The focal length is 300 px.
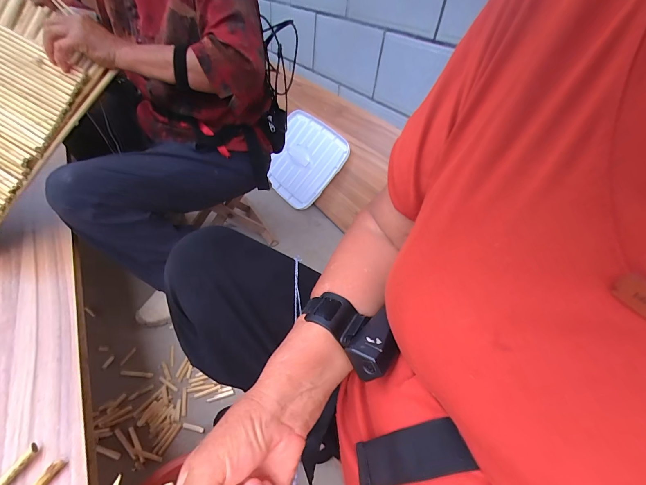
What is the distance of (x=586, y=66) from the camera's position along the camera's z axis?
0.142 meters

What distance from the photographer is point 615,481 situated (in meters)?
0.122

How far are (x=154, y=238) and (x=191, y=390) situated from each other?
33.1 cm

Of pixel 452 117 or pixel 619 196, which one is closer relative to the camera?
pixel 619 196

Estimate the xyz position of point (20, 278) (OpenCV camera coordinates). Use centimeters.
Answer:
(-49.9, 5.9, 49.9)

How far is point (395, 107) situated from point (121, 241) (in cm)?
87.5

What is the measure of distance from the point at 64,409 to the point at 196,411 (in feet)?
0.958

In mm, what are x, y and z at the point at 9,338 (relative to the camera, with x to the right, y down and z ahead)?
(-441, 134, 424)

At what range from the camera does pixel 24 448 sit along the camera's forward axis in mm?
335

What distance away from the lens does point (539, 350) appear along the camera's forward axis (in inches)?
5.86

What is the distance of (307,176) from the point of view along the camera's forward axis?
1.157m

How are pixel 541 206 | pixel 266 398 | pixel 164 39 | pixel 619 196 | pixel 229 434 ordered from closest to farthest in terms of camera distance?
pixel 619 196
pixel 541 206
pixel 229 434
pixel 266 398
pixel 164 39

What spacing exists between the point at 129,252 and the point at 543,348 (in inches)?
27.22

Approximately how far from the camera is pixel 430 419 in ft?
0.711

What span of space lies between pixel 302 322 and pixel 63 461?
1.020 feet

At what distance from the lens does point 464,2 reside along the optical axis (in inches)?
29.60

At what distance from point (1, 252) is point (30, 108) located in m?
0.255

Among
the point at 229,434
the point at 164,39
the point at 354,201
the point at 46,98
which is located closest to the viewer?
the point at 229,434

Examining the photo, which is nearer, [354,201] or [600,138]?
[600,138]

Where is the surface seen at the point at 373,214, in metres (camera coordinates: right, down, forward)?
(0.055, -0.030, 0.326)

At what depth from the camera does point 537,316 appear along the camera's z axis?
15.1cm

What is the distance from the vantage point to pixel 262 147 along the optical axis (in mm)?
758

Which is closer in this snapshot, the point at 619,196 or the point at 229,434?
the point at 619,196
